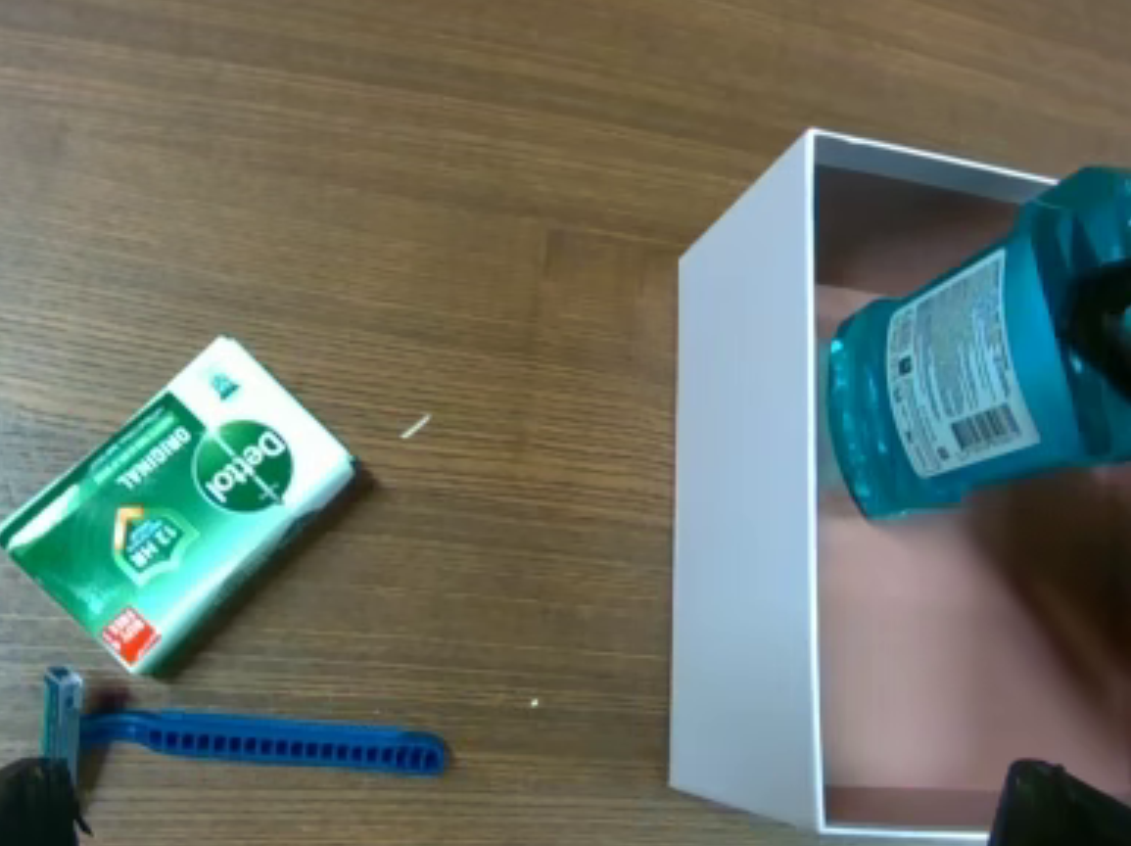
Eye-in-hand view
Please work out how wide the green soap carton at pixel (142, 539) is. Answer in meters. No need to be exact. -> 0.05 meters
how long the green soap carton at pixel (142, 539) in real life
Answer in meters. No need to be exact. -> 0.08 meters
